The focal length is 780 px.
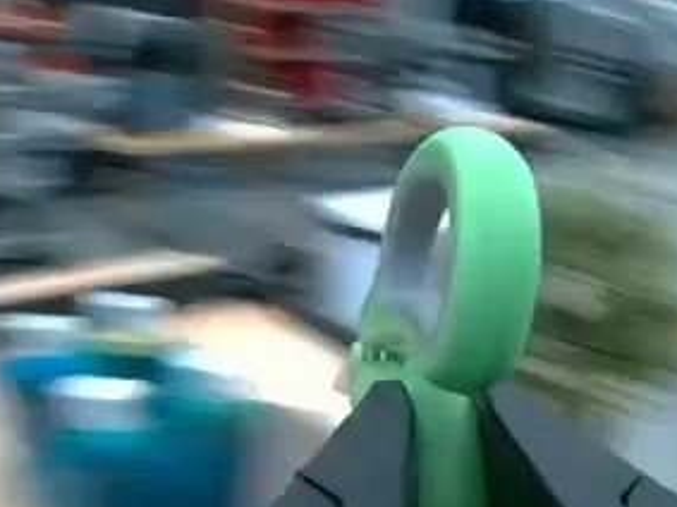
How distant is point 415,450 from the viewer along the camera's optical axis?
88 millimetres

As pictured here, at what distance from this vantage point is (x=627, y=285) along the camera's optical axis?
0.401 metres

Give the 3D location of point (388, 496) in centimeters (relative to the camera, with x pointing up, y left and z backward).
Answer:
(-2.2, -0.5, -7.0)

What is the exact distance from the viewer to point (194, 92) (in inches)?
103.24

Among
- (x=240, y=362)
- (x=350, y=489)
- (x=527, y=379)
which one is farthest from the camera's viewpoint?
(x=240, y=362)

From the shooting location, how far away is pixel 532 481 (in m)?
0.077

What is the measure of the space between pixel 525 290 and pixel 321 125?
2.713 m

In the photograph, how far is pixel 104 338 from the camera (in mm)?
546

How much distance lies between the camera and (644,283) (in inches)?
15.87

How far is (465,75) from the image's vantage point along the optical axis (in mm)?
4483

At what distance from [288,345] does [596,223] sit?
387 millimetres

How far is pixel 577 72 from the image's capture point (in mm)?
4557

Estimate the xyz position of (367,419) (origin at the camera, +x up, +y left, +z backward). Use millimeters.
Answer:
(-20, -3, -90)

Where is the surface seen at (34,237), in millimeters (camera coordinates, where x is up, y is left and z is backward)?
(42, 850, -2200)

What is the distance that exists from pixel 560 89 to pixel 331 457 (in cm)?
477.4

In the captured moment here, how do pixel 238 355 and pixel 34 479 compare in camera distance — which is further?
pixel 238 355

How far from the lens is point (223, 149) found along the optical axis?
7.856ft

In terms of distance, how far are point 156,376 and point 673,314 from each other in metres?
0.340

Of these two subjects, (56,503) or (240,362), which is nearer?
(56,503)

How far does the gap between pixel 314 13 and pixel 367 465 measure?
14.136 feet

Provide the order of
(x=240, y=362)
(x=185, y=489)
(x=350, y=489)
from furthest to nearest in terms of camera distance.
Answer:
1. (x=240, y=362)
2. (x=185, y=489)
3. (x=350, y=489)

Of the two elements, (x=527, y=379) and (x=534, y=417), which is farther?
(x=527, y=379)

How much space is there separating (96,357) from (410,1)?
4132 mm
